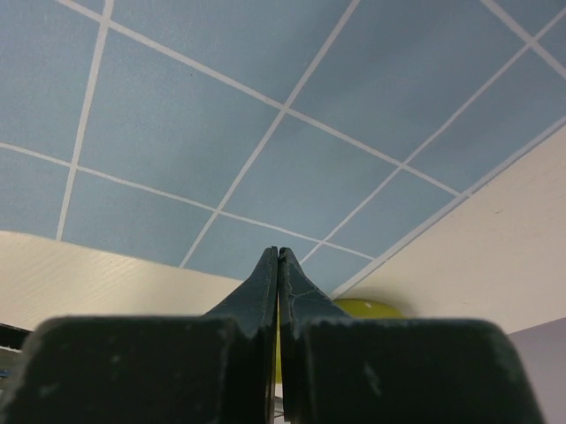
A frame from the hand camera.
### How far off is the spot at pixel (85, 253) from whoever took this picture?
about 24 cm

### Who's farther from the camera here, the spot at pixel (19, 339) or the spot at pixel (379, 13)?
the spot at pixel (19, 339)

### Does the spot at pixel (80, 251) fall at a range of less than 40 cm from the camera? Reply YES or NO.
YES

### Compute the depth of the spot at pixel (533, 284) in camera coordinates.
about 35 cm

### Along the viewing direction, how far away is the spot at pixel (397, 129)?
about 19 cm

